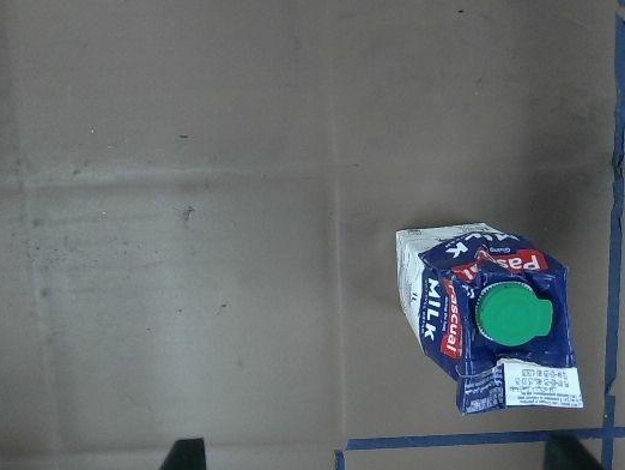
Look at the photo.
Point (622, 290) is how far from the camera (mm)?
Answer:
459 mm
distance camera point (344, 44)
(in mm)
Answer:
440 mm
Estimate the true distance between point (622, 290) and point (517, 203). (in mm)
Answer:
118 mm
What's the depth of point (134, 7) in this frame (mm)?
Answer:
440 mm
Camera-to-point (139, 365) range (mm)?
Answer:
474 mm
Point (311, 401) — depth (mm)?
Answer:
475 mm
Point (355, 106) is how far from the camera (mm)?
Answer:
445 mm
